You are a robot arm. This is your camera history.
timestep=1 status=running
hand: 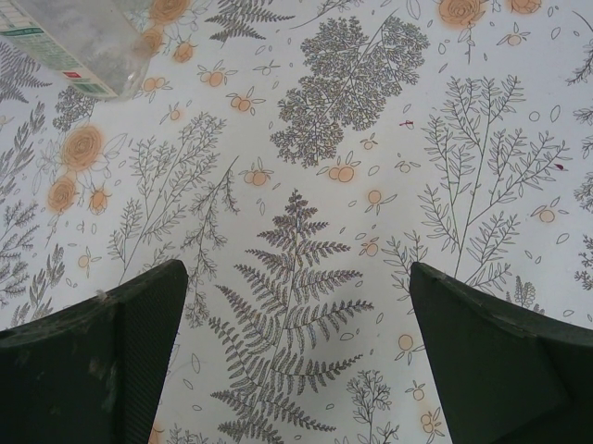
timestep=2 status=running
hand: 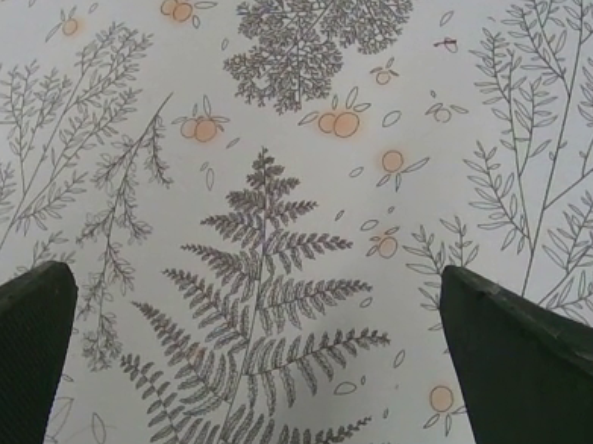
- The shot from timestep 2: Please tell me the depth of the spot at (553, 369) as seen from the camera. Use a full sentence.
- From where the picture was taken, the spot at (553, 369) is about 9.4 cm away.
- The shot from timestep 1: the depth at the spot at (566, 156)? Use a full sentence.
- Seen from the camera, the spot at (566, 156) lies at a depth of 20.8 cm.
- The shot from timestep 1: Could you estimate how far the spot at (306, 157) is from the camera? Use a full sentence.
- The distance between the lens and the spot at (306, 157) is 24.9 cm.
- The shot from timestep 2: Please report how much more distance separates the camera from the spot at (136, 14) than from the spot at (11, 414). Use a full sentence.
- Depth-wise, the spot at (136, 14) exceeds the spot at (11, 414) by 16.1 cm.
